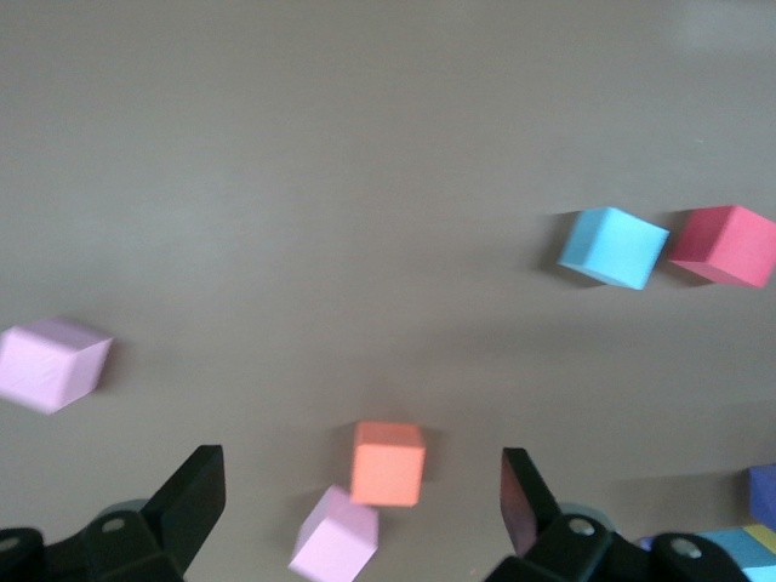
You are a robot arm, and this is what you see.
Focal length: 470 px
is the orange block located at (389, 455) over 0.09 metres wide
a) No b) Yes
a
